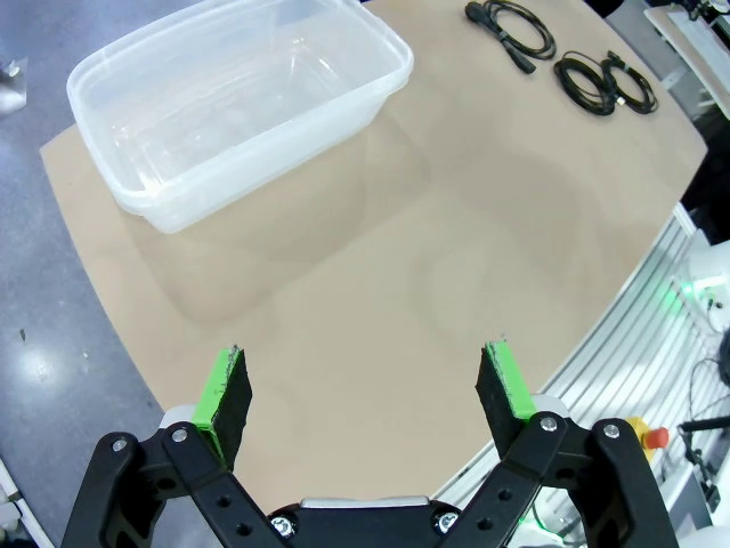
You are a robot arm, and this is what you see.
Q1. Order point column 716, row 190 and point column 646, row 56 by distance to the camera: which is closest?
A1. Point column 716, row 190.

Q2. Give the depth of point column 324, row 49 relative to the camera.
A2. 483mm.

Q3. What's the camera's distance to point column 238, row 123?
A3. 443mm.

Q4. Which is closest to the camera between point column 516, row 262 and point column 707, row 251?
A4. Point column 516, row 262.

Q5. What's the camera depth reading for point column 657, row 403?
A5. 658mm.

